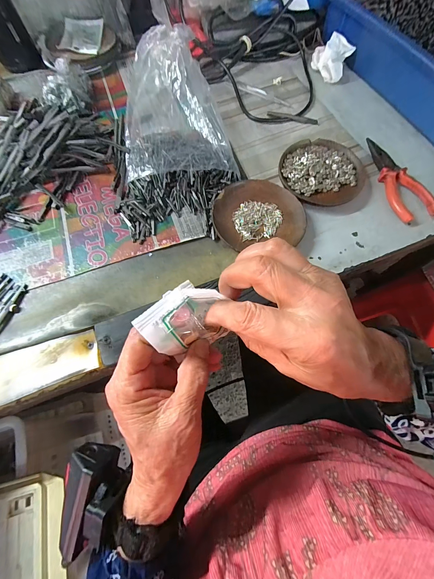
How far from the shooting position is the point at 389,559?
6.35 inches

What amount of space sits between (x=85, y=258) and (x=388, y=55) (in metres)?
0.538

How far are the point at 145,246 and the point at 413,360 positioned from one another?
28.5cm

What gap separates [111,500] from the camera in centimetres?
18.3

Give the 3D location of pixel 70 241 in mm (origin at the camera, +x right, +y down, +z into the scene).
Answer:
(-185, -61, 325)

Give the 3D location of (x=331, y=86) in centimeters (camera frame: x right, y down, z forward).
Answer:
(19.8, -35.1, 44.4)

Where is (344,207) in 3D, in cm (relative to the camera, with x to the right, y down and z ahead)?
(17.1, -11.0, 34.5)

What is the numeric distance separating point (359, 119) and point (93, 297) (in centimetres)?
48.2

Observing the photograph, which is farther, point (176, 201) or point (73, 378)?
point (176, 201)

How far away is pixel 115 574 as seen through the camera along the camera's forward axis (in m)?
0.179

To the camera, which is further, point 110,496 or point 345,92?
point 345,92

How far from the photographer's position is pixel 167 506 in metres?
0.178

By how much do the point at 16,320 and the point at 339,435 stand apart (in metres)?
0.397

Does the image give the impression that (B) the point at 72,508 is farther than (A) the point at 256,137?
No

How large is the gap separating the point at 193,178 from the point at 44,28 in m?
0.456

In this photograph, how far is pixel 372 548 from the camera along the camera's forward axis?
0.167m

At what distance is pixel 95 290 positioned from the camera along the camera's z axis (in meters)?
0.299

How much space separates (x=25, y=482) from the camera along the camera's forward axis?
1.064ft

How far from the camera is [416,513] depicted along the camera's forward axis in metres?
0.188

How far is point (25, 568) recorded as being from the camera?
0.292m

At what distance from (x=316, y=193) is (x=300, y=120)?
0.149m

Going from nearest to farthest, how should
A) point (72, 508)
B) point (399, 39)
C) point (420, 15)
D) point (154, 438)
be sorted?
point (154, 438) → point (72, 508) → point (399, 39) → point (420, 15)

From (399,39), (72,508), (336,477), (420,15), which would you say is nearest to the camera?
(72,508)
